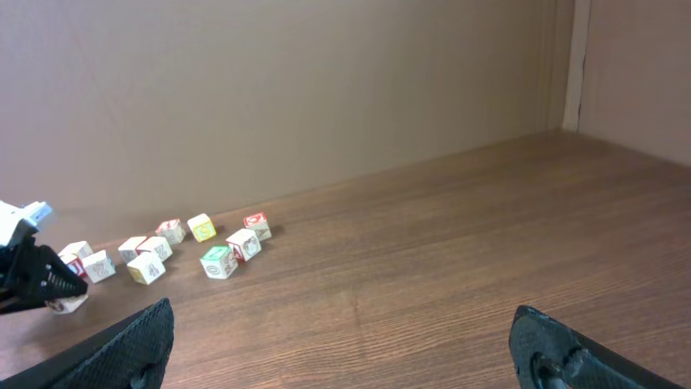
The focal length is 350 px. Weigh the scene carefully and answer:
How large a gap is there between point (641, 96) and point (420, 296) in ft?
1.533

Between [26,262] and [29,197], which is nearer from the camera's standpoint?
[26,262]

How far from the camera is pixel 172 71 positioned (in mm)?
519

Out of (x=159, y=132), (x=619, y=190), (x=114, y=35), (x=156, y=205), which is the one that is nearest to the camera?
(x=619, y=190)

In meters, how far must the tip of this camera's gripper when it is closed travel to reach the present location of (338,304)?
0.277

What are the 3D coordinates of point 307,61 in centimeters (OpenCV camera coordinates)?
(-5.4, -20.5, 54.3)

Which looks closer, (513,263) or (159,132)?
(513,263)

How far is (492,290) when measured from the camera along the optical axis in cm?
33.6

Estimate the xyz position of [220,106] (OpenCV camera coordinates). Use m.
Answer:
(-0.191, -0.137, 0.551)

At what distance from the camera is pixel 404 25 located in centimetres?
54.3

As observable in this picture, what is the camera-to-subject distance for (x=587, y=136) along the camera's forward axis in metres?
0.603

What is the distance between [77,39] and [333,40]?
36.0 cm

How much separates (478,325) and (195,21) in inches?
20.68

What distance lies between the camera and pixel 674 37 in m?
0.454

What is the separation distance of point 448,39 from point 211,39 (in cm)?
36.8

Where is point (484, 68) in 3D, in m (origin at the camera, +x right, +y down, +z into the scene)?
(0.241, -0.212, 0.591)

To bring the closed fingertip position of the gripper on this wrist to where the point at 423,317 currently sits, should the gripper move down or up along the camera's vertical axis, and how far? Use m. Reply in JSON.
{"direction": "down", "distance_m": 0.080}

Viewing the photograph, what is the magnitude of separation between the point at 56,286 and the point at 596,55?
2.759ft

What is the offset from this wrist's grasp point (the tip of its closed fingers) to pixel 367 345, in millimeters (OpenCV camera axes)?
(23, 99, 213)

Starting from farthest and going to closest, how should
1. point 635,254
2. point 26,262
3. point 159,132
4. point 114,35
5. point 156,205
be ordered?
1. point 156,205
2. point 159,132
3. point 114,35
4. point 26,262
5. point 635,254

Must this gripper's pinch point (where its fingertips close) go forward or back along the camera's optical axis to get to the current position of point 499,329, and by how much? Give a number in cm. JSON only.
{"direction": "forward", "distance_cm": 20.1}

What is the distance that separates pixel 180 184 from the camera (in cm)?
59.3

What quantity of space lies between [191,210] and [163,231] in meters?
0.085

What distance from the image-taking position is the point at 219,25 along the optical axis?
504mm

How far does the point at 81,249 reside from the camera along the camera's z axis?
539mm

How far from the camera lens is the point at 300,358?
30.9 centimetres

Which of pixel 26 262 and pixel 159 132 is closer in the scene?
pixel 26 262
